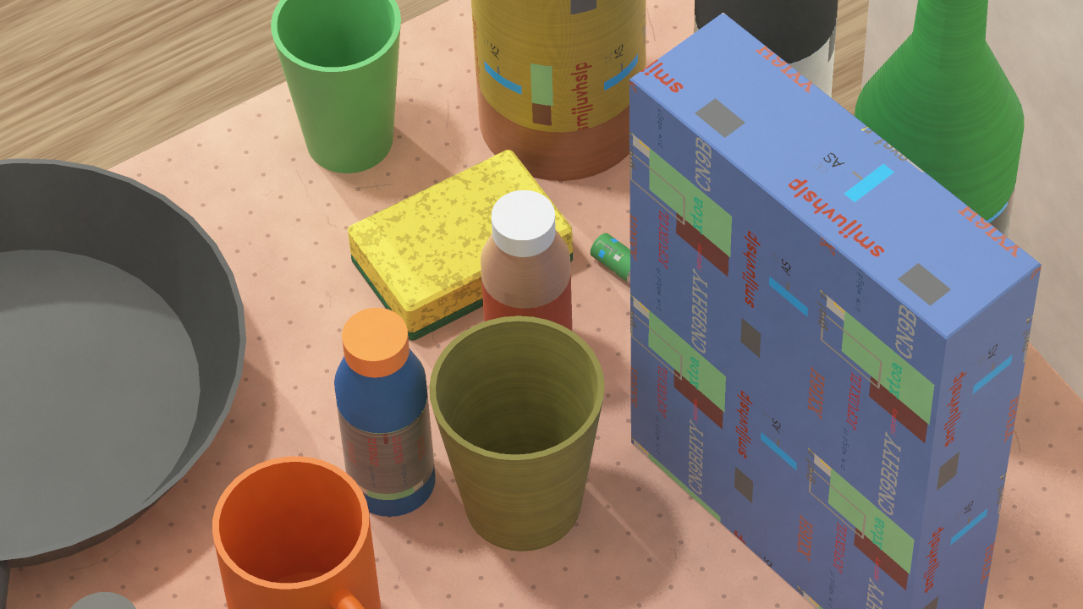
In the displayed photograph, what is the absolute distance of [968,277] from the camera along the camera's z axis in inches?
50.01

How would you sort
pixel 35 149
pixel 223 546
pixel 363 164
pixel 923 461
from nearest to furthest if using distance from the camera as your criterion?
pixel 923 461, pixel 223 546, pixel 363 164, pixel 35 149

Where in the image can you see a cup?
[341, 96]

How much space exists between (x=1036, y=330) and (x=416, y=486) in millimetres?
611

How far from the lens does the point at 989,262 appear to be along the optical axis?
1.274m

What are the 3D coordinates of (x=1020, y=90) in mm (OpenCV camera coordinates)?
(282, -126, 1875)

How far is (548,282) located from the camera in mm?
1517

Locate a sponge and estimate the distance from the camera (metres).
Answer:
[439, 244], 1.598 metres

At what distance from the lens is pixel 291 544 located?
1493 millimetres

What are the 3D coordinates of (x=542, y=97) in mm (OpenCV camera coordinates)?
(1, -104, 1603)

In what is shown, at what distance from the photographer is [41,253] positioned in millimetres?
1631

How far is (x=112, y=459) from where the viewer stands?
1.555m

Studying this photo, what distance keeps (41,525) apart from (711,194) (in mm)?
399

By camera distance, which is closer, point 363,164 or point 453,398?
point 453,398

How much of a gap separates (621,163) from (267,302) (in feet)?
0.656

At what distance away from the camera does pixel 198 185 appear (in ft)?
5.447

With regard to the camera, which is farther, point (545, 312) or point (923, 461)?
point (545, 312)

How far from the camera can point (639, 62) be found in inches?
63.79

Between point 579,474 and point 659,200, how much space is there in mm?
165
